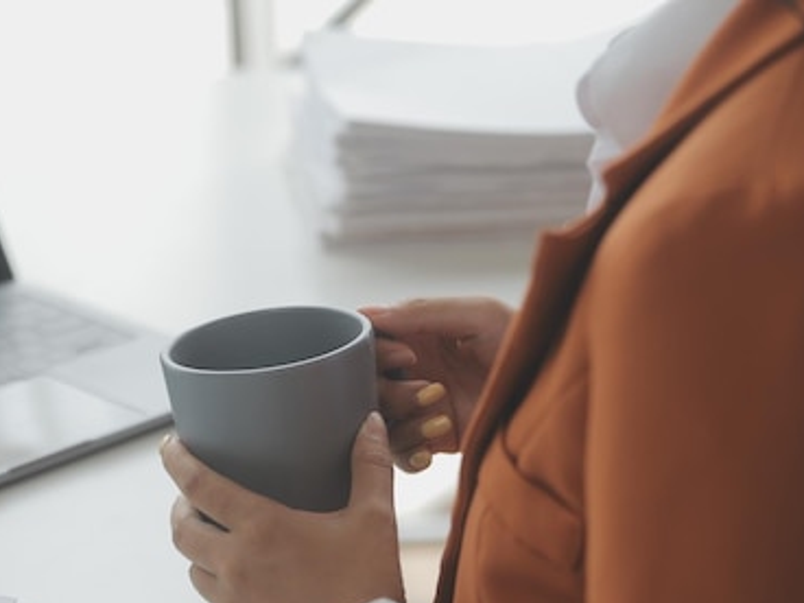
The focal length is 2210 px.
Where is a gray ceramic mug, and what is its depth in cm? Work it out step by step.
Location: (276, 398)
Opposite edges: (164, 350), (355, 433)
Size in the image = √((355 − 164)² + (433 − 350)²) = 208 px
True size ≈ 8.2 cm
Distance = focal length × true size / size in the image = 2210 × 8.2 / 208 = 87.1 cm
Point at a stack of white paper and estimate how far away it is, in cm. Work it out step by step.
Location: (440, 136)
Opposite edges: (293, 140), (590, 132)
Size in the image = √((590 − 293)² + (140 − 132)²) = 297 px
True size ≈ 18.5 cm
Distance = focal length × true size / size in the image = 2210 × 18.5 / 297 = 137.7 cm
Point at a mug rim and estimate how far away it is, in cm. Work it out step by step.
Location: (258, 315)
Opposite edges: (160, 355), (372, 324)
Size in the image = √((372 − 160)² + (355 − 324)²) = 214 px
True size ≈ 8.6 cm
Distance = focal length × true size / size in the image = 2210 × 8.6 / 214 = 88.8 cm
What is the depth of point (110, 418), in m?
1.110
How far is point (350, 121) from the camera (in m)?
1.332
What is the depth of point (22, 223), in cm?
146.6
